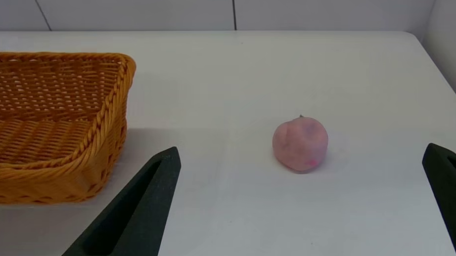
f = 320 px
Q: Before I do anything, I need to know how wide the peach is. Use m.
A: 0.066 metres.
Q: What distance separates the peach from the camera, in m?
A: 0.365 metres.
